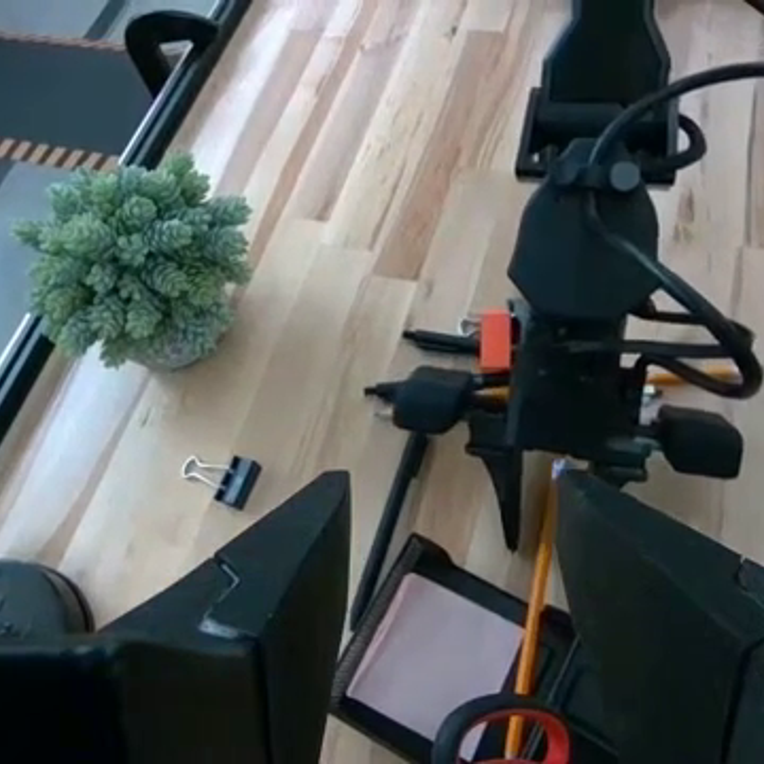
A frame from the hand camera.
<question>To grab the red-handled scissors, should the gripper move toward the right or left side of the image?</question>
<answer>right</answer>
<question>With sorted(objs, key=lambda o: o.x), would the red-handled scissors appear after or before a detection at the image's centre column?</question>
<answer>after</answer>
<question>Would the lens need a longer focus distance for the red-handled scissors than for the binder clip?</question>
<answer>no</answer>
<question>Suppose a radar at the camera lens pinged once. Would the echo off the binder clip arrive before the echo off the red-handled scissors?</question>
<answer>no</answer>
<question>Answer true or false: in the wrist camera view, the gripper is to the right of the binder clip.</question>
<answer>true</answer>
<question>Suppose someone pokes the binder clip so it slides right in the picture; does it go toward the centre or away from the centre of the frame?</question>
<answer>toward the centre</answer>
